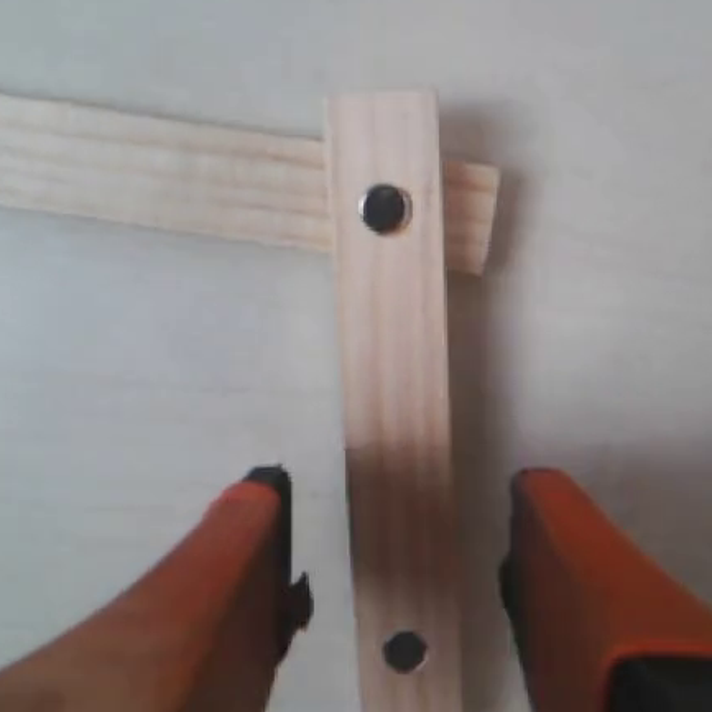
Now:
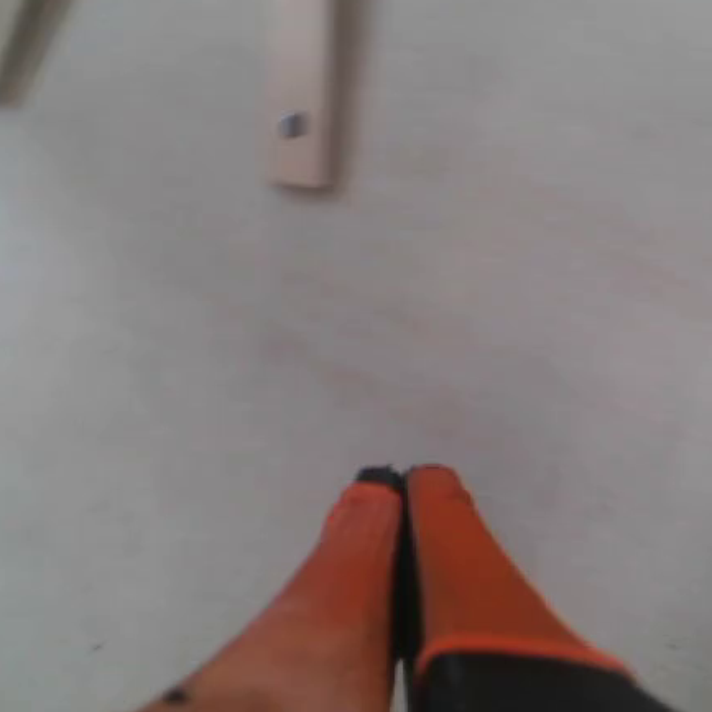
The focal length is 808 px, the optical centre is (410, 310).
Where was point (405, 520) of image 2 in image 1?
on the gripper
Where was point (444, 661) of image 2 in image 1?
on the gripper
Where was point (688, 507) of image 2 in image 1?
out of view
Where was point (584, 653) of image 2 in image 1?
on the gripper
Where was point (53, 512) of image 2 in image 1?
out of view
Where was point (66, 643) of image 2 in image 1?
out of view
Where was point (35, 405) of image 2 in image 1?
out of view
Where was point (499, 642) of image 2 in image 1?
on the gripper
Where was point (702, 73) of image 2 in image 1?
out of view
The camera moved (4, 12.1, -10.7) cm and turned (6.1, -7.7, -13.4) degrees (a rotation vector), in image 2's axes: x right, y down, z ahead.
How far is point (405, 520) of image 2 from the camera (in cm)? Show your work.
In image 1: it moves with the camera, so can't triangulate
Estimated depth ≈ 9.8 cm
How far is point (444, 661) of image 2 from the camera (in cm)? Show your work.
In image 1: it moves with the camera, so can't triangulate
Estimated depth ≈ 7.0 cm
